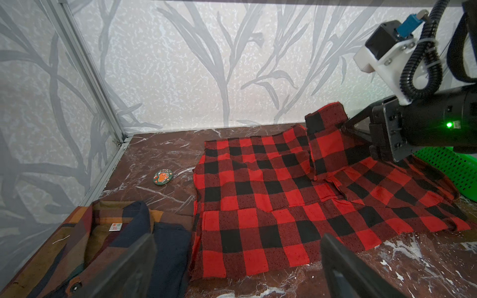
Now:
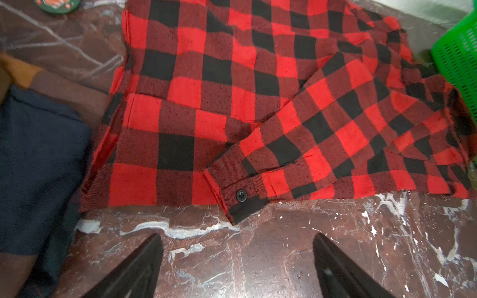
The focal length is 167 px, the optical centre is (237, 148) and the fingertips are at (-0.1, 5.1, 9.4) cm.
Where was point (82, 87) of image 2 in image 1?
[180, 215]
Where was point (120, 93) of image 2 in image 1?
[198, 213]
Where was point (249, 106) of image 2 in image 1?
[266, 202]
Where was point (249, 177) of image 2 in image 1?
[280, 247]
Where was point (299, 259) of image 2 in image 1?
out of view
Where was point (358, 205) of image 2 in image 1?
[373, 255]
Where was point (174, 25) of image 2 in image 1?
[217, 172]
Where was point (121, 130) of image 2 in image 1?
[201, 232]
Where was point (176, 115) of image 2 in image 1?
[227, 217]
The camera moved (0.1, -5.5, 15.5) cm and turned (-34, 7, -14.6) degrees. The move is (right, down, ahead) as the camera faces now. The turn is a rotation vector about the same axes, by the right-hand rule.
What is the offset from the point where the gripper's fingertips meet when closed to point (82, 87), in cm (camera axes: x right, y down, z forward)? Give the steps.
Same point in image 1: (180, 215)
Lens distortion: small
Corrected for the turn = (180, 215) rotated by (34, -7, 14.6) degrees = (155, 94)
Parallax in x = 155 - 82 = 73 px
Pixels from centre = 155 - 237 = -82 px
Depth = (focal length · move right - pixels from centre · move ahead) / parallax = (167 · 0.1 - (-82) · 15.5) / 73 = (16.7 - (-1271)) / 73 = 1287.7 / 73 = 17.6 cm
Right of the camera ≈ -16.4 cm
Down from the camera ≈ -6.1 cm
From the fingertips = (right, down, depth) - fingertips = (-16.4, -6.1, 17.6) - (-0.1, 5.1, 9.4) = (-16.3, -11.2, 8.2) cm
Between the fingers? no
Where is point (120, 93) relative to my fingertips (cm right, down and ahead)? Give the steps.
Same point in image 1: (198, 213)
Lens distortion: small
Corrected for the turn = (198, 213) rotated by (34, -7, 14.6) degrees = (174, 97)
Parallax in x = 174 - 120 = 54 px
Pixels from centre = 174 - 237 = -63 px
Depth = (focal length · move right - pixels from centre · move ahead) / parallax = (167 · 0.1 - (-63) · 15.5) / 54 = (16.7 - (-976.5)) / 54 = 993.2 / 54 = 18.4 cm
Right of the camera ≈ -13.0 cm
Down from the camera ≈ -5.7 cm
From the fingertips = (right, down, depth) - fingertips = (-13.0, -5.7, 18.4) - (-0.1, 5.1, 9.4) = (-12.9, -10.8, 9.0) cm
Between the fingers? no
